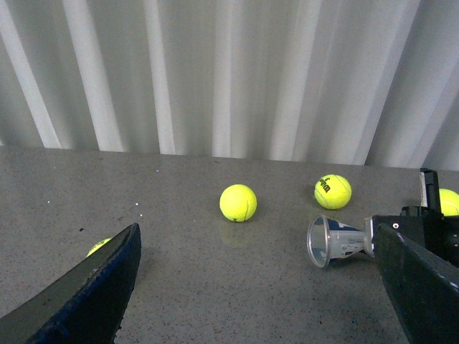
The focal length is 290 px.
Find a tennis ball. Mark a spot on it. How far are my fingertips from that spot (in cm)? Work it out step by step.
Where the fingertips would meet: pixel (254, 236), depth ≈ 10.2 cm
Tennis ball: pixel (238, 198), depth ≈ 49.7 cm
Ahead = object depth - fingertip depth = 49.7 - 10.2 = 39.5 cm
Right of the fingertips ≈ 0.7 cm
Down from the fingertips ≈ 1.8 cm
Total distance = sqrt(ahead^2 + right^2 + down^2) = sqrt(39.5^2 + 0.7^2 + 1.8^2) = 39.5 cm
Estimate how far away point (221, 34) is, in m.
0.576
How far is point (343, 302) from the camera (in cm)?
39.4
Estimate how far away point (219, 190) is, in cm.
61.5
